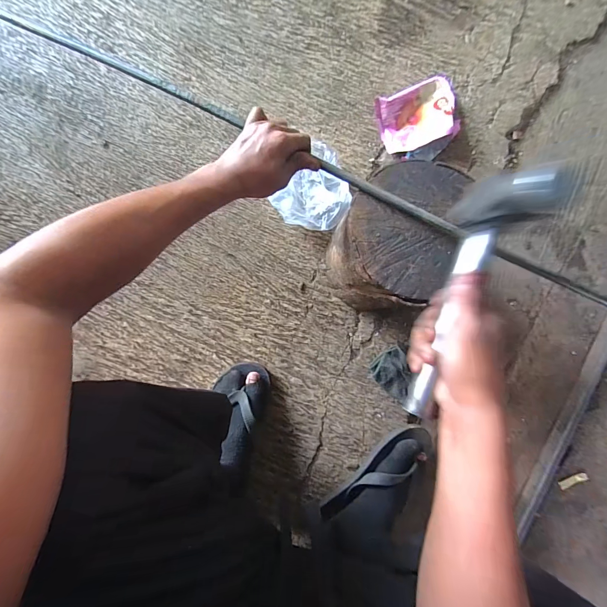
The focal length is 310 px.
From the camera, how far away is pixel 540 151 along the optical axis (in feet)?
2.070

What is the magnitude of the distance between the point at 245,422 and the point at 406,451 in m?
0.290

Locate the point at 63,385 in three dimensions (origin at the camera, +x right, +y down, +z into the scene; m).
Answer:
(-0.143, 0.049, 0.184)

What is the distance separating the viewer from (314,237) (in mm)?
608

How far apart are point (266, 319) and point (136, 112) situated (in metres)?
0.480

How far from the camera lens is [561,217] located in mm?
641

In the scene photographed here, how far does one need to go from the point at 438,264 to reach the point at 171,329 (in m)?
0.481

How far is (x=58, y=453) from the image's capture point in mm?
155

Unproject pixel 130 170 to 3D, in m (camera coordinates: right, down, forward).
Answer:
(-0.336, -0.259, 0.601)

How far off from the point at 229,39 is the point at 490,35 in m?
0.532

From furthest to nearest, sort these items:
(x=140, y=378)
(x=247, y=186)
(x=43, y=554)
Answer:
(x=140, y=378)
(x=247, y=186)
(x=43, y=554)

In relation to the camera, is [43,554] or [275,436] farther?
[275,436]

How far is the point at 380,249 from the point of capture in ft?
1.328

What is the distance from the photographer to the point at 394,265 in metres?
0.405

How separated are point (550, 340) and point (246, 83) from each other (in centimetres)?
79.6

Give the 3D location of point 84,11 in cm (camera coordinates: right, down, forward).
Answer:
(-43.3, -57.8, 61.2)

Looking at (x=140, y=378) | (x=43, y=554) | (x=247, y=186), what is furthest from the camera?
(x=140, y=378)

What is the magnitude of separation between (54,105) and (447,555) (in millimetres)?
917

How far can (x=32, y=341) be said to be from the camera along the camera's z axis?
0.602 feet

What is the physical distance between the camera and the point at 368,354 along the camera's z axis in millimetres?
599

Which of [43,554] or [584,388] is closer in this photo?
[43,554]

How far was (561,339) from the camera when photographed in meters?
0.626
